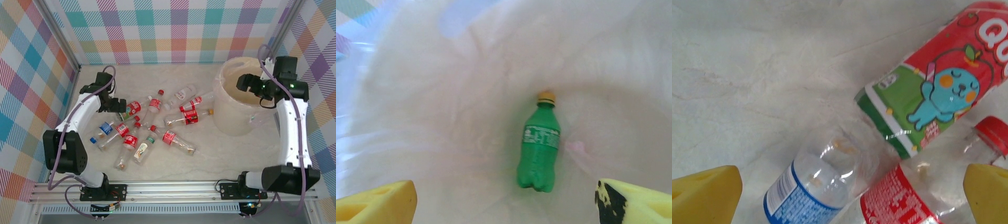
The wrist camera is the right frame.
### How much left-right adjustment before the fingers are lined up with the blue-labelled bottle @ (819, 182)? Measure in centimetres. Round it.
left: 2cm

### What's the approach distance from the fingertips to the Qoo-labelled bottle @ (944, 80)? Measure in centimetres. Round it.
6cm

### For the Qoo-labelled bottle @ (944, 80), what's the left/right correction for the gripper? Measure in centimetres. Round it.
right: 6cm

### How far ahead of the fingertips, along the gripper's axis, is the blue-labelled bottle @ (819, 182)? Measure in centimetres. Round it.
5cm

